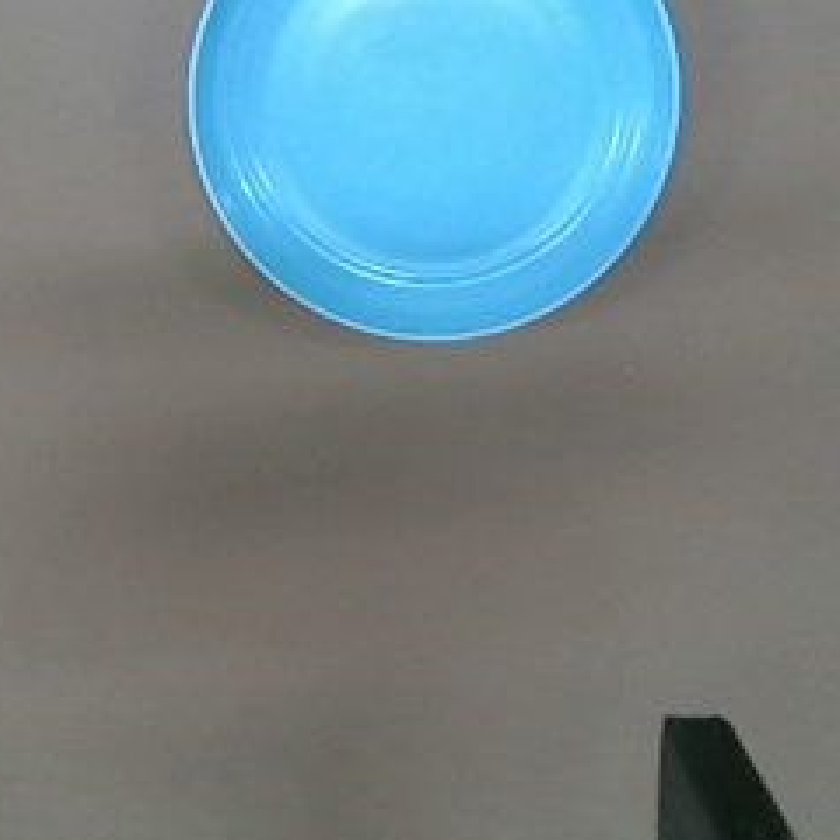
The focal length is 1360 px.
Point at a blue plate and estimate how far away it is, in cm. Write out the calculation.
Position in the image: (435, 71)
Endpoints: (190, 96), (677, 96)
Size in the image = 677 - 190 = 487 px
Physical size ≈ 19.6 cm
Depth = focal length × physical size / size in the image = 1360 × 19.6 / 487 = 54.7 cm
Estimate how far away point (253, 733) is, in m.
0.632
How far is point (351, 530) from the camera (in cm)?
61.0
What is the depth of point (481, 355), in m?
0.592
